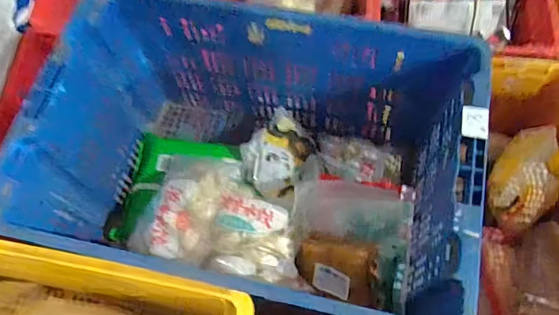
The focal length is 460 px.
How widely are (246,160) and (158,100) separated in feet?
0.807

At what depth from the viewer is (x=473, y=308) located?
1.558 feet

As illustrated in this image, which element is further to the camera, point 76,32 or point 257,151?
point 257,151

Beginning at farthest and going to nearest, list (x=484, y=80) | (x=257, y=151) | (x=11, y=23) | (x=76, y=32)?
(x=11, y=23)
(x=257, y=151)
(x=76, y=32)
(x=484, y=80)

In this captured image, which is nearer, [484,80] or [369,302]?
[484,80]

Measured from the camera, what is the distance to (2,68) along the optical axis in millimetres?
1007

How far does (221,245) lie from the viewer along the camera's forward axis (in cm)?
70.3

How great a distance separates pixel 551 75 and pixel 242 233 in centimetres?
70.3

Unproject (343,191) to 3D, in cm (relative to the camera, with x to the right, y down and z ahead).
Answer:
(9.8, 5.2, 71.2)

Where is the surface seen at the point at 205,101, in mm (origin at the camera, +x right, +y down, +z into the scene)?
(-145, -110, 907)

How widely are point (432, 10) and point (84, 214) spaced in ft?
2.830

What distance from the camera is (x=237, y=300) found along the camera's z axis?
0.503 m

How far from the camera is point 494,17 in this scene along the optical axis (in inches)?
43.31

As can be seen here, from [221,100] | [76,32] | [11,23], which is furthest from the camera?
[11,23]

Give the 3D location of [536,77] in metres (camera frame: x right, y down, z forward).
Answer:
(0.524, -0.163, 0.945)

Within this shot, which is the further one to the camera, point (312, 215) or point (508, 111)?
point (508, 111)

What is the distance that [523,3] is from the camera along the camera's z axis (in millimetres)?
1085

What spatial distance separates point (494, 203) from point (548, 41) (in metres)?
0.379

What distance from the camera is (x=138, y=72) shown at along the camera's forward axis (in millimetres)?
827

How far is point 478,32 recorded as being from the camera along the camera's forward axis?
1.089m

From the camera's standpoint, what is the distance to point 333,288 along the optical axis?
2.252ft

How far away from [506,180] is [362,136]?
11.98 inches

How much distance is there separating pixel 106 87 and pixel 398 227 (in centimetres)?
50.8
